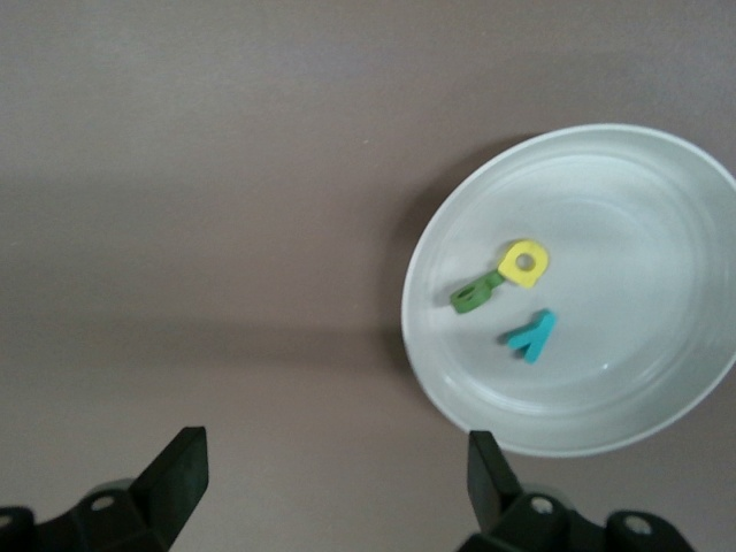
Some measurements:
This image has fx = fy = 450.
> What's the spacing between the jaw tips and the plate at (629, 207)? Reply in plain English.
About 8.0 inches from the plate at (629, 207).
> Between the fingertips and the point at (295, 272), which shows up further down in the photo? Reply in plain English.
The fingertips are further down in the photo.
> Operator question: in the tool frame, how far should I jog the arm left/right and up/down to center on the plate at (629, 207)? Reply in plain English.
It's 6.2 inches right and 3.5 inches up in the gripper's frame.
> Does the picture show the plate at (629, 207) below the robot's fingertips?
No.
